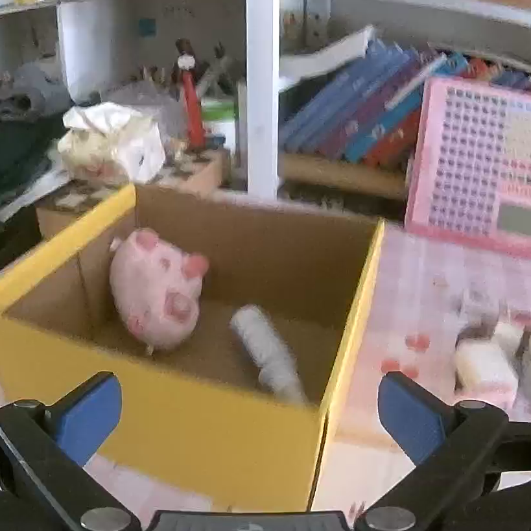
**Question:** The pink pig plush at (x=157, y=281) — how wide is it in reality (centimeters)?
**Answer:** Approx. 8.1 centimeters

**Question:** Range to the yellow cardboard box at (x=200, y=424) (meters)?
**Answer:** Approx. 0.257 meters

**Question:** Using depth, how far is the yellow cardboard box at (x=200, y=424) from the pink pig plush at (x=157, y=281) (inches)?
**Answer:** Approx. 7.0 inches

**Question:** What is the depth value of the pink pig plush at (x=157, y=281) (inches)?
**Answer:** Approx. 16.1 inches

